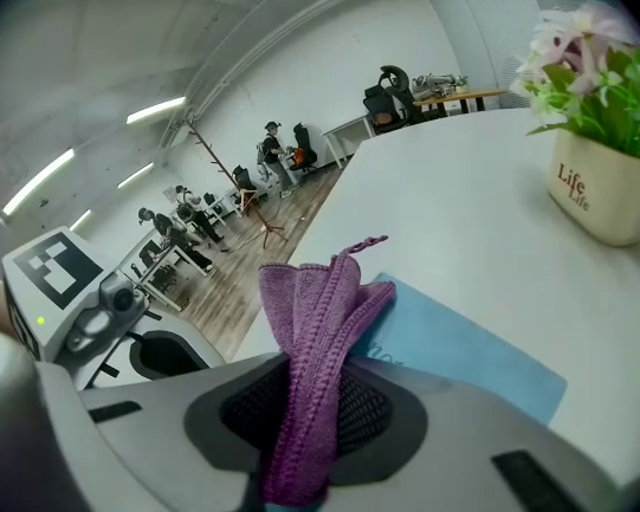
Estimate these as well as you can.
depth order pixel x=464, y=367 vs pixel x=221, y=263 - farther: pixel x=221, y=263
depth order pixel x=142, y=280 vs pixel x=199, y=187 - farther: pixel x=199, y=187
depth order pixel x=458, y=331 vs pixel x=295, y=239 - farther: pixel x=295, y=239
pixel x=217, y=308 depth from viewpoint: 1.87m
range pixel x=142, y=280 to pixel x=217, y=308: 1.68m
true distance pixel x=464, y=367 to pixel x=295, y=239: 2.10m
pixel x=199, y=187 → pixel x=221, y=263 length: 3.78m
